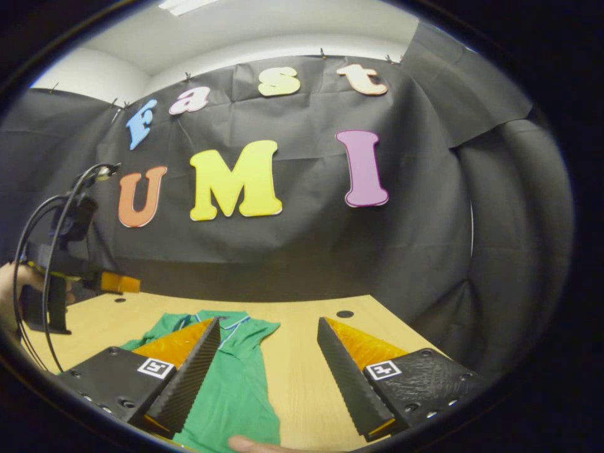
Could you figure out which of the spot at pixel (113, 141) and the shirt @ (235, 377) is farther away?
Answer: the spot at pixel (113, 141)
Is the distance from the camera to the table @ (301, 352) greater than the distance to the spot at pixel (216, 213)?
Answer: no
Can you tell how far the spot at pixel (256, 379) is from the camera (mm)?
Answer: 264 mm
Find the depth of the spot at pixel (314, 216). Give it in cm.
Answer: 65.4 cm
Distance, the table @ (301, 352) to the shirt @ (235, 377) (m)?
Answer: 0.159 m
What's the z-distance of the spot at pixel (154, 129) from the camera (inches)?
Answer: 28.8 in
